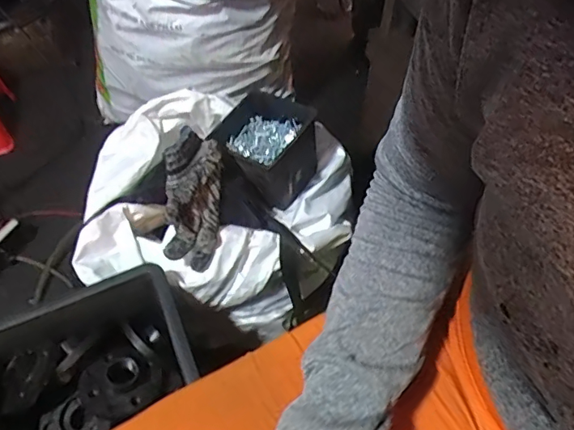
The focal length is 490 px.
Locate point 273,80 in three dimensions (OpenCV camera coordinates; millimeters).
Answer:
(-30, -295, 1063)

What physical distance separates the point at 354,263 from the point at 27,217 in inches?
33.55

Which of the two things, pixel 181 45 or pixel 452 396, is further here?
pixel 181 45

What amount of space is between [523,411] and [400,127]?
0.699 feet

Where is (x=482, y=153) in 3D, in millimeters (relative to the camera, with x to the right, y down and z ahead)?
(91, -28, 225)

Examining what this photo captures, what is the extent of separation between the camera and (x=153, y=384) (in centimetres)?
60.6

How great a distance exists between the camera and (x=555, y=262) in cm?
20.2

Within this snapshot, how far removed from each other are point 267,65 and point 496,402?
0.823m

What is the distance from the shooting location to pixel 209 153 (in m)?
0.677

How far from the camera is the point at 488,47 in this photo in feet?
0.691

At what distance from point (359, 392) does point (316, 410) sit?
33 millimetres

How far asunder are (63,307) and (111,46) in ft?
1.826

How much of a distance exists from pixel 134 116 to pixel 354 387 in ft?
1.914

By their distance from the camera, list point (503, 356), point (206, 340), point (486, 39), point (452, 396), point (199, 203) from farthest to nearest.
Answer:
point (206, 340), point (199, 203), point (452, 396), point (503, 356), point (486, 39)

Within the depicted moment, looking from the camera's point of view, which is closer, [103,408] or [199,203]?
[103,408]

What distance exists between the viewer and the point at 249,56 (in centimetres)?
94.8

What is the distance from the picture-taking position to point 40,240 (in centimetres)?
95.7

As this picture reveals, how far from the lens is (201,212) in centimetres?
66.9

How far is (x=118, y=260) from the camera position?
733 millimetres

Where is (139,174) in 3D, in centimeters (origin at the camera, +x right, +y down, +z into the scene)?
(-24.0, -6.5, 79.0)

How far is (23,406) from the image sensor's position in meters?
0.589

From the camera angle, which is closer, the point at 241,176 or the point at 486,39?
the point at 486,39

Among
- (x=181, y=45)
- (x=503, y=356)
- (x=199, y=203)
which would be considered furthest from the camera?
(x=181, y=45)
